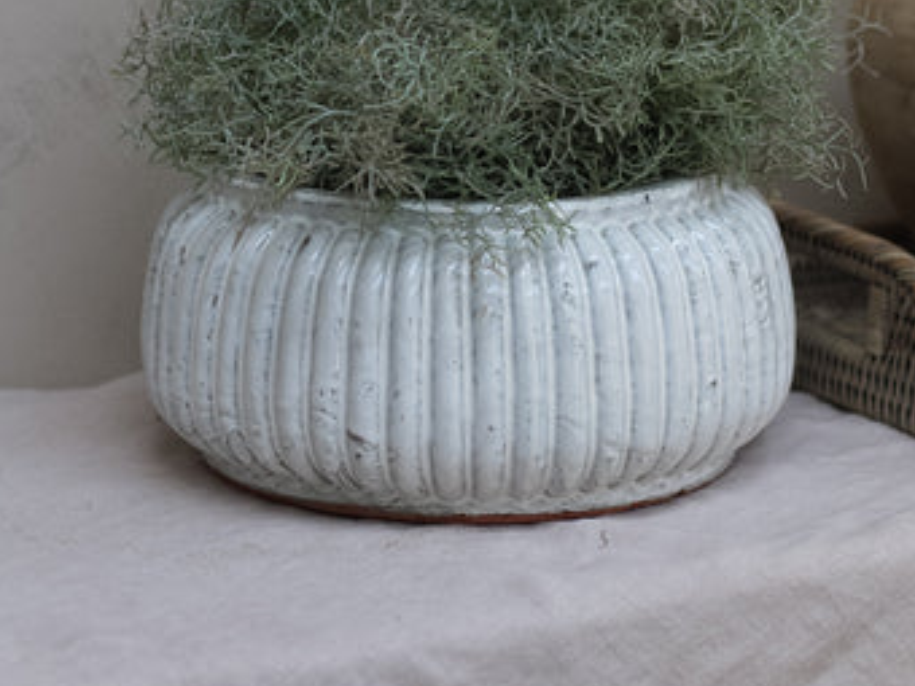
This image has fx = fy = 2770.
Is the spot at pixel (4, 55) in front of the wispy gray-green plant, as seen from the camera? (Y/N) N
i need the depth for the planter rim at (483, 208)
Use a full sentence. In camera coordinates, the planter rim at (483, 208) has a depth of 1.18 meters.
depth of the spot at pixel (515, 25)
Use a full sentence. The range from the camera to the spot at pixel (515, 25) is 1.23 meters.
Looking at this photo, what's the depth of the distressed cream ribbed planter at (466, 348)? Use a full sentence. From the viewpoint of this photo, the distressed cream ribbed planter at (466, 348) is 1.18 meters away.
